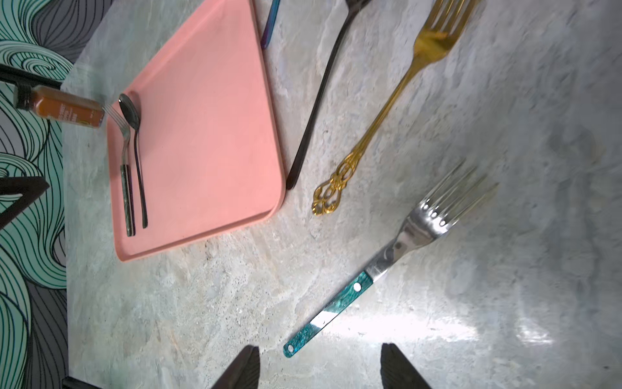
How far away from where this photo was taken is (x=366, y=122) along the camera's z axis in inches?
6.56

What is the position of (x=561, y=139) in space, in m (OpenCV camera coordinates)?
(0.134, -0.027, 0.118)

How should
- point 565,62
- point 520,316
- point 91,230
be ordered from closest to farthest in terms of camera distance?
point 565,62 → point 520,316 → point 91,230

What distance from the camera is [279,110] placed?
0.665ft

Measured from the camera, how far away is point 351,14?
0.164 m

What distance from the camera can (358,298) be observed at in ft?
0.608

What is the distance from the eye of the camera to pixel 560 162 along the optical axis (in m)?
0.119

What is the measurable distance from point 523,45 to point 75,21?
2.332 feet

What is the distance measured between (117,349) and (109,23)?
0.566m

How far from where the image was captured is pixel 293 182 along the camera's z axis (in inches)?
7.97

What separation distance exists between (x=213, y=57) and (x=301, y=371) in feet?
1.061

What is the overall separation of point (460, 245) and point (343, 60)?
0.496 feet

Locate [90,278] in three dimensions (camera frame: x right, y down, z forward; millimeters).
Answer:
(-496, 176, 483)

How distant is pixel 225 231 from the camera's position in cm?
24.8

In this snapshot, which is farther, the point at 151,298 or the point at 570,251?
the point at 151,298

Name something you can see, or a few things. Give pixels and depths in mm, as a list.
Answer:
- teal-handled fork (340, 310): 194 mm

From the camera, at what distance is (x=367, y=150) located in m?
0.168

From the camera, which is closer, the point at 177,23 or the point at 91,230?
the point at 177,23
